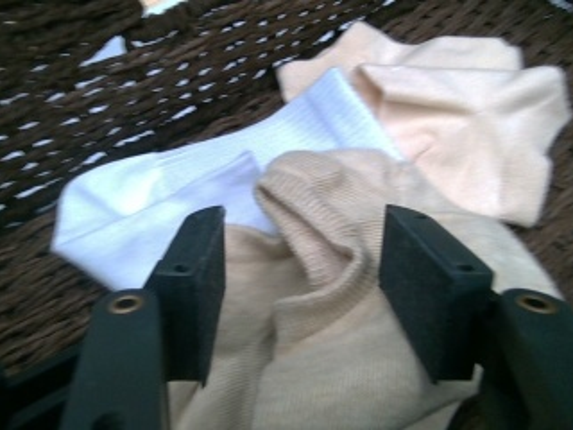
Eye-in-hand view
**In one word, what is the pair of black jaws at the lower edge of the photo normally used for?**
Gripping

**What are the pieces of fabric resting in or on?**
The pieces of fabric are resting on a dark brown woven surface that resembles wicker.

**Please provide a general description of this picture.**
The picture shows a black two-fingered gripper positioned over tan, white and pale peach fabric items on a dark brown woven surface.

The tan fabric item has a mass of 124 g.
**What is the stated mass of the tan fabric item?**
124 g

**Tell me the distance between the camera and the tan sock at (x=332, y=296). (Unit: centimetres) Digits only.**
10.3

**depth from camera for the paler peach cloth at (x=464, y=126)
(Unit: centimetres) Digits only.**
17.8

